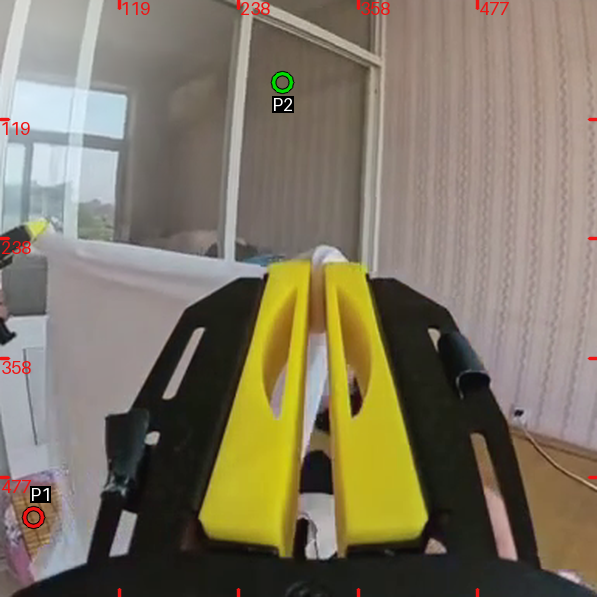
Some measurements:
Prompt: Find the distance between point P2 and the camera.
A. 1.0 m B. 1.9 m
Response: B

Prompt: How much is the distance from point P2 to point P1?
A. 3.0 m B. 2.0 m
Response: B

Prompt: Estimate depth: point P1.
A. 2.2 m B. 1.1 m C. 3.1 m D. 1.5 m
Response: B

